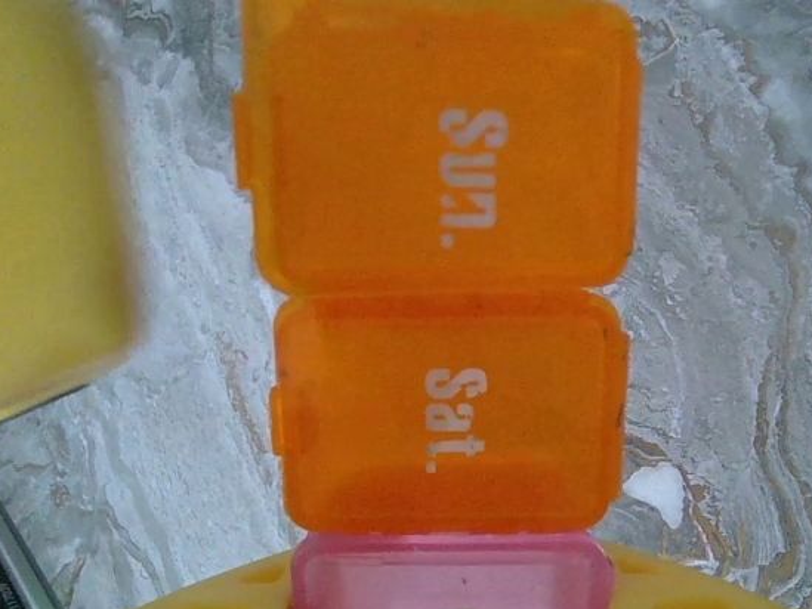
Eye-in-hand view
1. What would you say the width of the container at (445,416) is?
27 mm
2. Next: overall length of the container at (445,416).
40 mm
3. How far back from the lens is the small white fleck at (653,495)?
196 mm
4. Not the pixel distance, the real one: how far is the container at (445,416) from the veined grey marble-patterned tabletop at (793,296)?
160 mm
